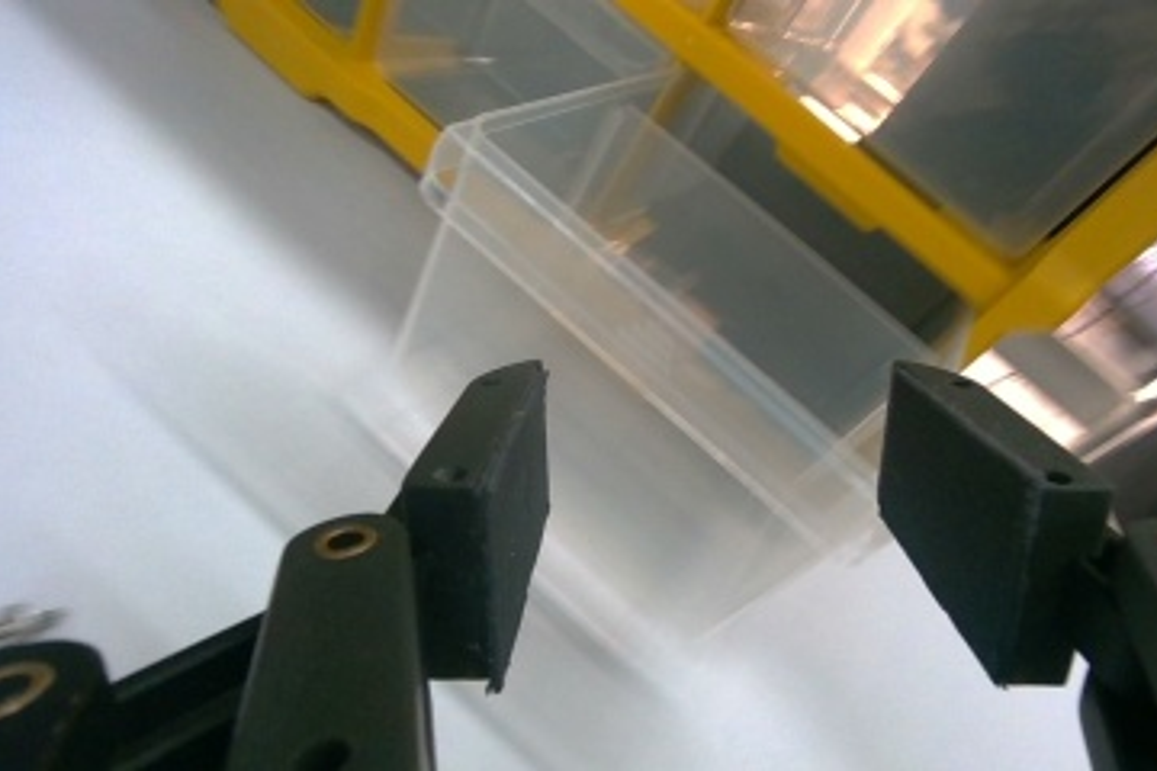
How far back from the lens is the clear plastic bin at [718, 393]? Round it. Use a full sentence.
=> From the viewpoint of this photo, the clear plastic bin at [718, 393] is 5 inches away.
